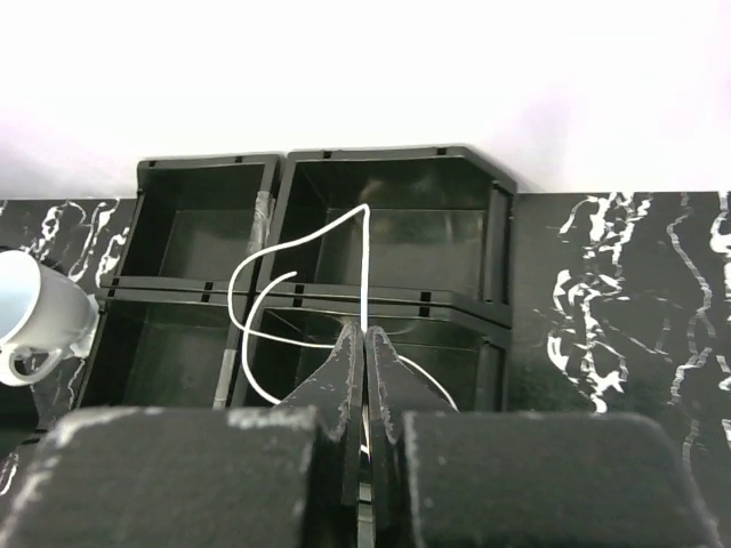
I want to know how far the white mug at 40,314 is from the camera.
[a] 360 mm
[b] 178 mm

a

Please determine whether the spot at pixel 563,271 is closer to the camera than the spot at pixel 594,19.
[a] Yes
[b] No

b

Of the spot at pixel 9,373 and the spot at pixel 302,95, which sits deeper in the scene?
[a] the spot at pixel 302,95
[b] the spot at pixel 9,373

b

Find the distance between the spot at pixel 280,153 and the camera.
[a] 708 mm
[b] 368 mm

b

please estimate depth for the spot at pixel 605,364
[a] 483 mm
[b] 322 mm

b

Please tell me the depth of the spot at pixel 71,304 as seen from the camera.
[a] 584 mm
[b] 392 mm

b

